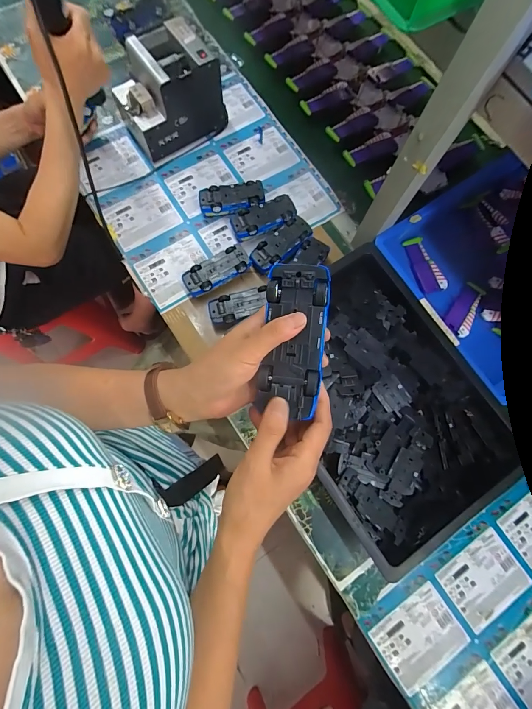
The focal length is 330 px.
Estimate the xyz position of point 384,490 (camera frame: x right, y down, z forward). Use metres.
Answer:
(0.187, 0.216, 0.530)

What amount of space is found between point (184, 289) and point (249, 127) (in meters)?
0.416

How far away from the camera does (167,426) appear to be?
298 mm

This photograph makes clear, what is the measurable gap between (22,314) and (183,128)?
54.3cm

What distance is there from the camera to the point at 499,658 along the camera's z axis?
0.554 metres

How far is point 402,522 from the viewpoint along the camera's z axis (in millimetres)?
521

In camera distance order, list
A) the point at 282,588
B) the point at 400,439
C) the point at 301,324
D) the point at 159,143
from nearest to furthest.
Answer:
1. the point at 301,324
2. the point at 400,439
3. the point at 159,143
4. the point at 282,588

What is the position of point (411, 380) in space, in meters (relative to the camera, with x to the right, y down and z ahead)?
(0.259, 0.046, 0.594)

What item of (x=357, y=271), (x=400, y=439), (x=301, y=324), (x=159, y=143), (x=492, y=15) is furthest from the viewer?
(x=159, y=143)

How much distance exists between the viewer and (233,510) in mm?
256

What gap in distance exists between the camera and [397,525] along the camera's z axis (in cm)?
51.5

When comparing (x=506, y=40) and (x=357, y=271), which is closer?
(x=506, y=40)

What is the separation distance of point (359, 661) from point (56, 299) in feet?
4.441

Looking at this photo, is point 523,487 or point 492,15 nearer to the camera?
point 492,15

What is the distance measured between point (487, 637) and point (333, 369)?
1.706 ft

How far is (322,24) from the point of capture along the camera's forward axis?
82.0 centimetres

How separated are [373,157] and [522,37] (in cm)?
44.5

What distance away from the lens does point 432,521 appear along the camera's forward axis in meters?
0.523

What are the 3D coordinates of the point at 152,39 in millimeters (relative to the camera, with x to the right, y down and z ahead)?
(-217, -599, 635)

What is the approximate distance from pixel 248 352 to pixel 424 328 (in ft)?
1.469

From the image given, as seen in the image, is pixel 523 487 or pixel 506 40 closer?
pixel 506 40

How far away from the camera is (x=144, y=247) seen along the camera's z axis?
66.7cm

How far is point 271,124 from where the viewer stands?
762mm
